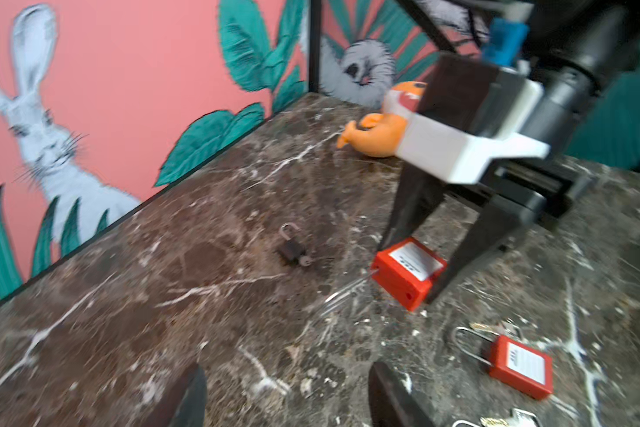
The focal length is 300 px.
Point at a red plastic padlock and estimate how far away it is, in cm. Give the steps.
Pixel: (518, 365)
Edges: (495, 378), (514, 340)
Size in pixels = √((514 - 495)² + (378 - 340)²) = 42 px
Actual size ≈ 4.2 cm
Depth = focal length × actual size / size in pixels = 300 × 4.2 / 42 = 30.0 cm
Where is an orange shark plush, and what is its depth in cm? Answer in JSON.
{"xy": [375, 140], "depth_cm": 55.8}
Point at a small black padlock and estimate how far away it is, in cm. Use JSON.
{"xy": [291, 249], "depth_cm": 41.7}
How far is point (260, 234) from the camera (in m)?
0.454
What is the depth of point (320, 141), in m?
0.644
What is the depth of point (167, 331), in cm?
35.0
